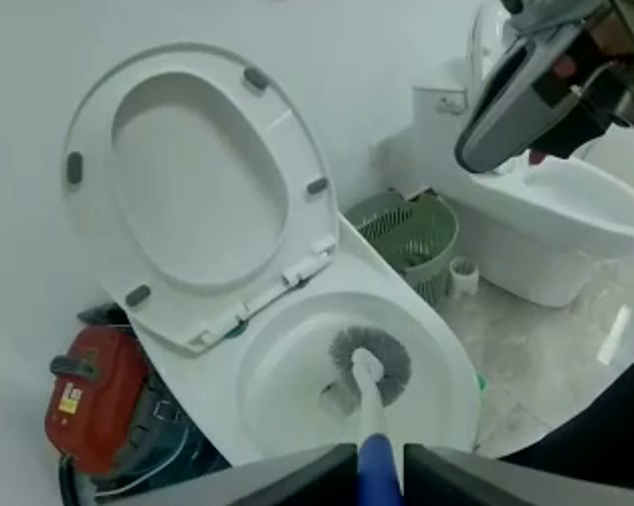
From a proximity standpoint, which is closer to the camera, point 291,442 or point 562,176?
point 291,442

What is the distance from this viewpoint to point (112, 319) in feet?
2.214

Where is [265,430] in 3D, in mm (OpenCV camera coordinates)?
(-94, 289, 454)

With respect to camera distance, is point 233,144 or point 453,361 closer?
point 453,361

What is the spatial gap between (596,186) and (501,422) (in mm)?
734

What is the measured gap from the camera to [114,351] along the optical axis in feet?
1.775

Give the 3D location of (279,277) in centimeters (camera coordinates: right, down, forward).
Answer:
(-6.6, 4.2, 54.0)

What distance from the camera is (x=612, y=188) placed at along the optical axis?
62.7 centimetres

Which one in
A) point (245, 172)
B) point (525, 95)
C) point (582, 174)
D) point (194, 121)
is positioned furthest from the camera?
point (582, 174)

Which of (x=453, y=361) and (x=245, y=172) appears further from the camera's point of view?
(x=245, y=172)

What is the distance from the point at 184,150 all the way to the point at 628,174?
1.535 metres

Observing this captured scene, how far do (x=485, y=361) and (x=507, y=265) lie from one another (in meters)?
0.321

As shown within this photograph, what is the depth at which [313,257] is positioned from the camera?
553 millimetres

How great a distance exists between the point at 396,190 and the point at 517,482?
93.2cm

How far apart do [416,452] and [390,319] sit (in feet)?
1.473

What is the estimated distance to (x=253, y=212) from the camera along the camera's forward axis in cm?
50.4

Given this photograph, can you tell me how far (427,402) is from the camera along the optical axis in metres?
0.428

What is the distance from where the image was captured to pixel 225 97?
0.411 m

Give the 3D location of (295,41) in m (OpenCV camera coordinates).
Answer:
(-0.068, -0.536, 0.718)

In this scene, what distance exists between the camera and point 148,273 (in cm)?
42.0

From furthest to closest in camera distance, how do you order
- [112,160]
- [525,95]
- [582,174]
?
[582,174] > [112,160] > [525,95]

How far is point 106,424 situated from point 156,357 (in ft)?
0.686

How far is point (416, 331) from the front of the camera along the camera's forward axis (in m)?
0.461
